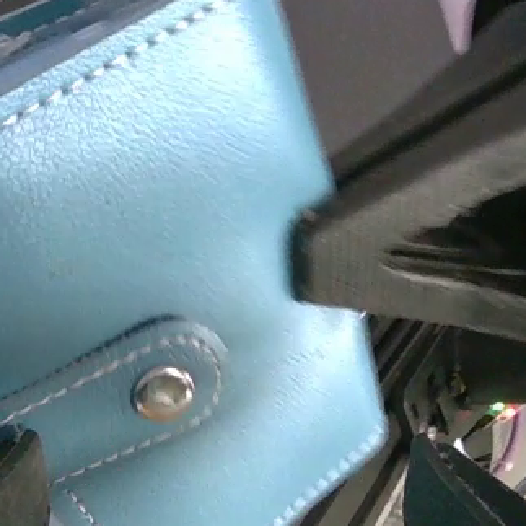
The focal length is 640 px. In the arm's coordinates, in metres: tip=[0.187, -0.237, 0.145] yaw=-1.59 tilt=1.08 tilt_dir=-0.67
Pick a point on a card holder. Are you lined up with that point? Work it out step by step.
Card holder: pixel (75, 217)
Spot straight below the gripper: (166, 474)
Gap right in the image ≈ -0.032 m
Gap up in the image ≈ 0.031 m
Image right, in the arm's axes = (cos(yaw), sin(yaw)) = (cos(-1.59), sin(-1.59)) = (-0.019, -1.000)
Image up, in the arm's axes = (-sin(yaw), cos(yaw)) = (1.000, -0.019)
Move = gap right × image right + gap up × image up = -0.032 × (-0.019, -1.000) + 0.031 × (1.000, -0.019) = (0.032, 0.031) m
New position = tip + move = (0.187, -0.237) + (0.032, 0.031) = (0.219, -0.206) m
Distance to move = √(0.032² + 0.031²) = 0.045 m
Lined up (within 0.02 m)? 0.045 ≥ 0.02, so no
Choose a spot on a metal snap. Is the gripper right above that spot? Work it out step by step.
Metal snap: pixel (165, 391)
Spot straight below the gripper: (166, 474)
Gap right in the image ≈ -0.008 m
Gap up in the image ≈ 0.012 m
Image right, in the arm's axes = (cos(yaw), sin(yaw)) = (cos(-1.59), sin(-1.59)) = (-0.019, -1.000)
Image up, in the arm's axes = (-sin(yaw), cos(yaw)) = (1.000, -0.019)
Move = gap right × image right + gap up × image up = -0.008 × (-0.019, -1.000) + 0.012 × (1.000, -0.019) = (0.012, 0.008) m
New position = tip + move = (0.187, -0.237) + (0.012, 0.008) = (0.199, -0.229) m
Distance to move = √(0.012² + 0.008²) = 0.014 m
Lined up (within 0.02 m)? 0.014 < 0.02, so yes
